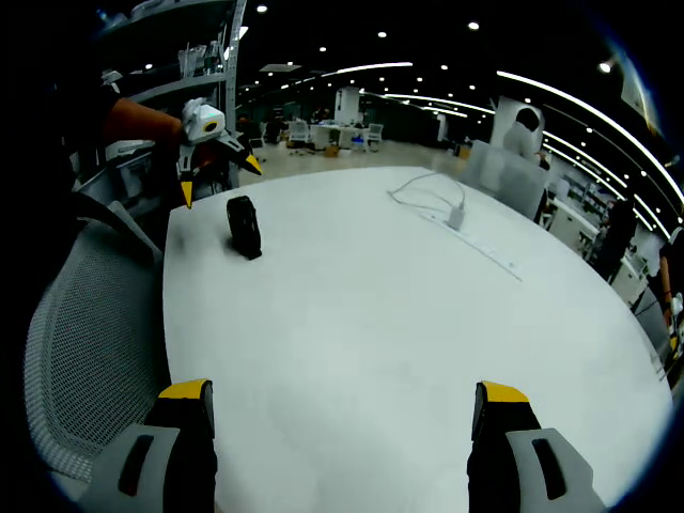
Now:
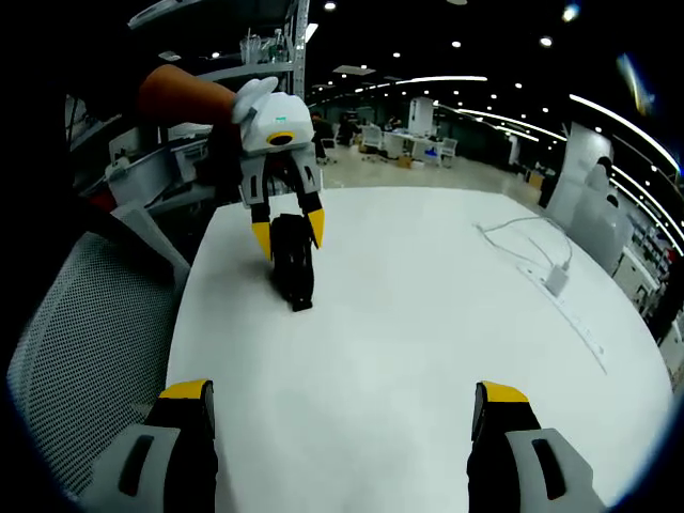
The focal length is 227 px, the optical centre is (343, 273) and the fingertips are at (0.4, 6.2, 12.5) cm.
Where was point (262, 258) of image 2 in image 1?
[218, 243]
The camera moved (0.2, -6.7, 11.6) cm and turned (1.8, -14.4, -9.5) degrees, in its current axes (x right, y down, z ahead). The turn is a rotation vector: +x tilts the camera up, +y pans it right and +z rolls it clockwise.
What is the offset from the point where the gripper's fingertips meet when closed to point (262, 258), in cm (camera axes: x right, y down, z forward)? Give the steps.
Same point in image 1: (218, 243)
Lens distortion: too large to triangulate
Depth ~ 33.4 cm
Right of the camera ~ -12.5 cm
Down from the camera ~ -2.4 cm
Offset = (right, down, depth) - fingertips = (-12.5, -2.4, 33.4) - (0.4, 6.2, 12.5) = (-12.9, -8.6, 20.9) cm
Between the fingers? no
